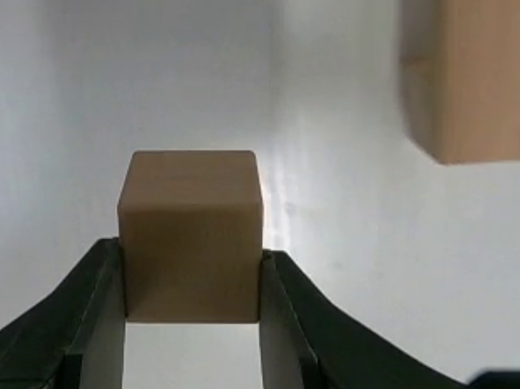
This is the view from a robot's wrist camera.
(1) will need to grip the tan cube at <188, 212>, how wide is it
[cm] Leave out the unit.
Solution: 2.9
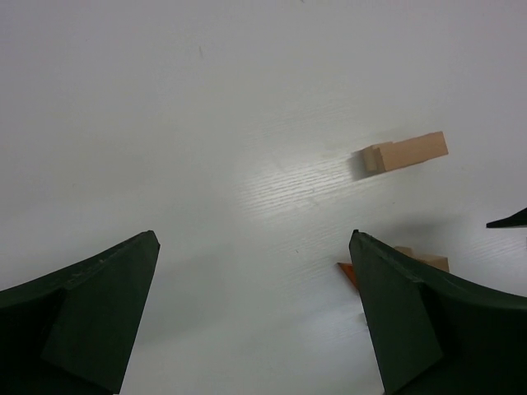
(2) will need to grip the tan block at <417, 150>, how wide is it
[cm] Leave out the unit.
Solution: 2.9
